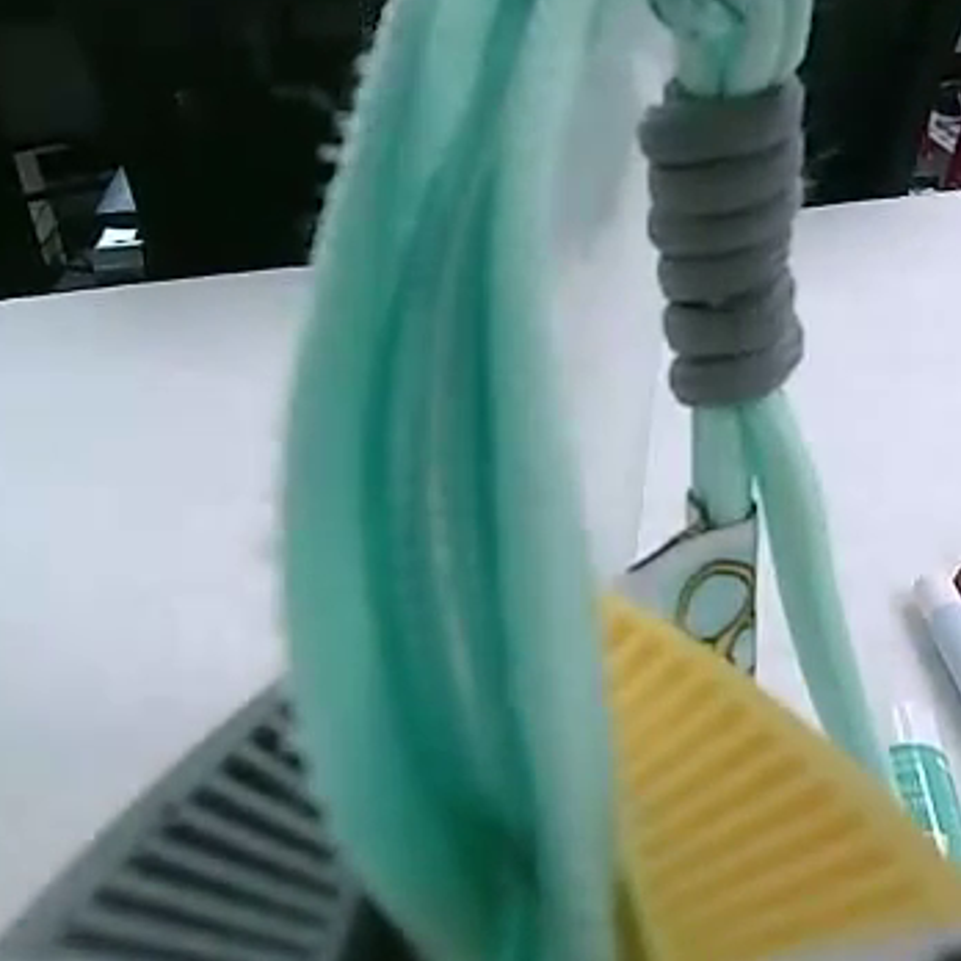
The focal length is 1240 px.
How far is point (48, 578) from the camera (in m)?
0.341
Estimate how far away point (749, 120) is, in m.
0.130
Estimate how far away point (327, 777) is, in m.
0.089
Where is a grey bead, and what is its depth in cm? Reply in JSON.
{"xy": [724, 244], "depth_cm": 13.5}
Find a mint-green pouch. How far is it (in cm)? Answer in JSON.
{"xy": [445, 523], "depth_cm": 9.3}
